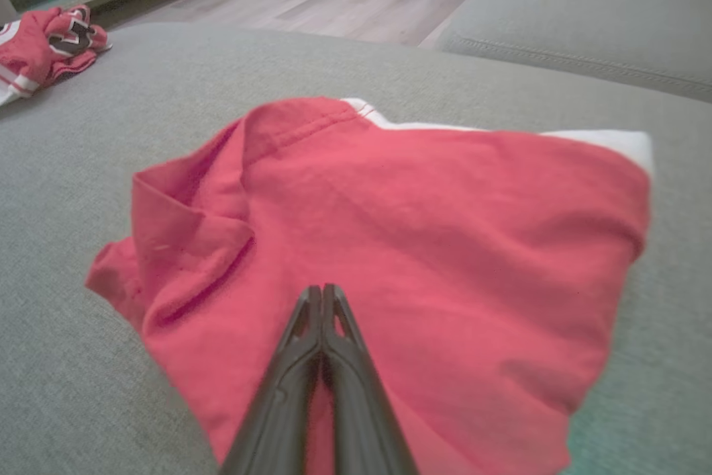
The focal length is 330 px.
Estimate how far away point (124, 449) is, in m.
0.121
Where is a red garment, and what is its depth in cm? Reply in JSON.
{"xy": [423, 214], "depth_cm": 10.9}
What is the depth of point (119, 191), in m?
0.196
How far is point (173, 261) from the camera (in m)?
0.105
